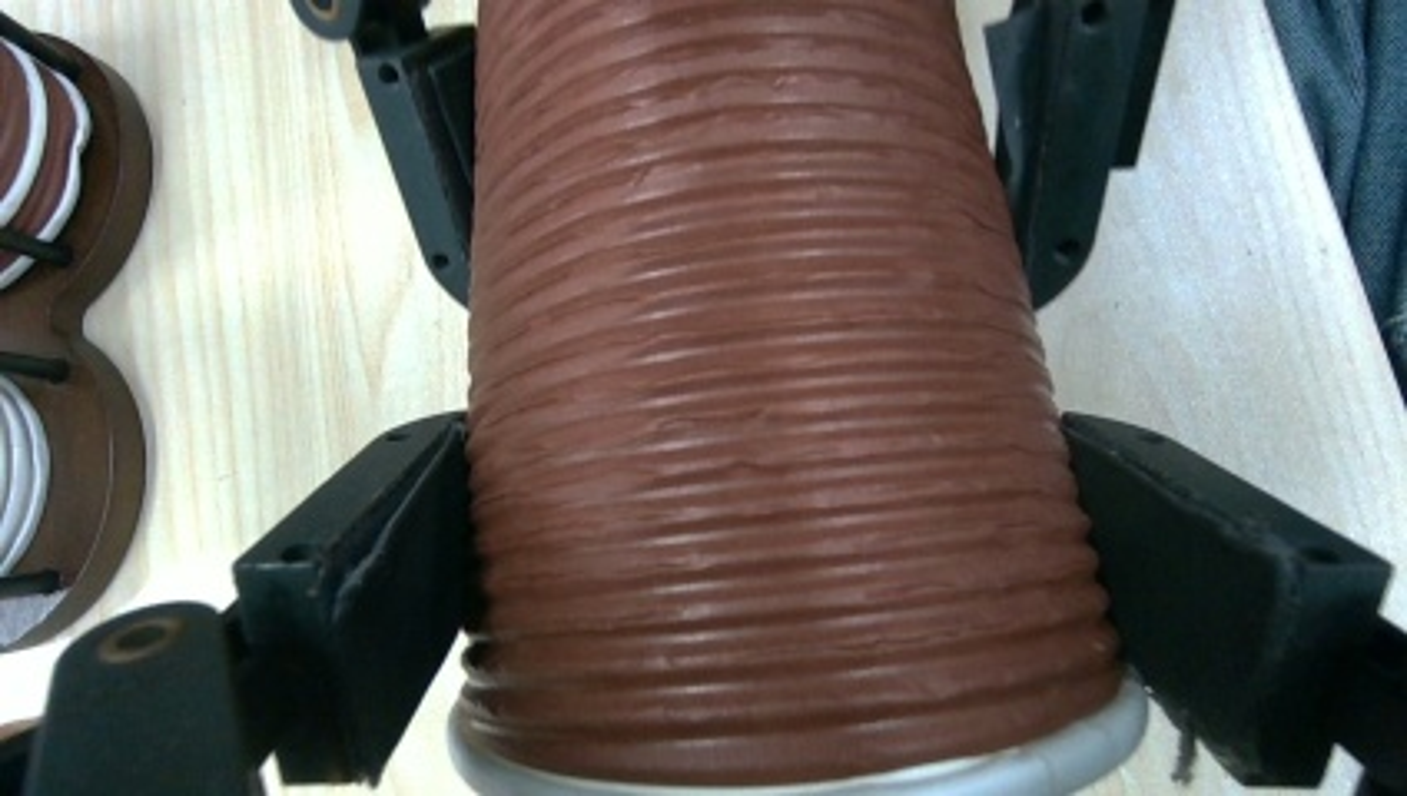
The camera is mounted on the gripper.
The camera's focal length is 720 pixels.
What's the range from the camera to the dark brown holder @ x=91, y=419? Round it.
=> Roughly 22 cm.
